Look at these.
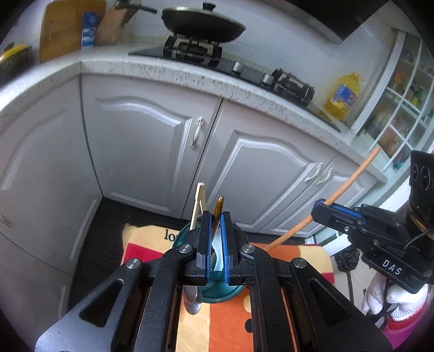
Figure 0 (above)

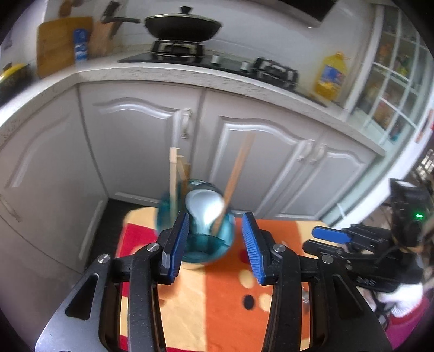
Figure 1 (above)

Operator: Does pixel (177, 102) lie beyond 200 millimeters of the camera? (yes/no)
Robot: Yes.
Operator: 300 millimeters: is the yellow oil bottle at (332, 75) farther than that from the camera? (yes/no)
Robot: Yes.
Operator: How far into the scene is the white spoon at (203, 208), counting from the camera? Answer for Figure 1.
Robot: Roughly 267 millimeters.
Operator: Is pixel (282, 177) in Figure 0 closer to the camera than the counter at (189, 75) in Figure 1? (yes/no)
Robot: No.
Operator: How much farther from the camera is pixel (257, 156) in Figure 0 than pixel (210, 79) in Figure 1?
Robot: 143 millimeters.
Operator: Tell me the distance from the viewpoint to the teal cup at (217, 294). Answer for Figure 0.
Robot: Roughly 189 millimeters.
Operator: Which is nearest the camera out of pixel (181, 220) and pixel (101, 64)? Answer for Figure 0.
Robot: Pixel (101, 64).
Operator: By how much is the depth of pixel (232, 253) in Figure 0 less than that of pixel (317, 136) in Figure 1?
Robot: 441 millimeters.
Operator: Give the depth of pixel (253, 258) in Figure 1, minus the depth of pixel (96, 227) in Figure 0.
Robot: -587 millimeters.
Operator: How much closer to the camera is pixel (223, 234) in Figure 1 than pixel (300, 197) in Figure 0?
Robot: 418 millimeters.
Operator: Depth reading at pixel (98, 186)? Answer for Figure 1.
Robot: Roughly 693 millimeters.
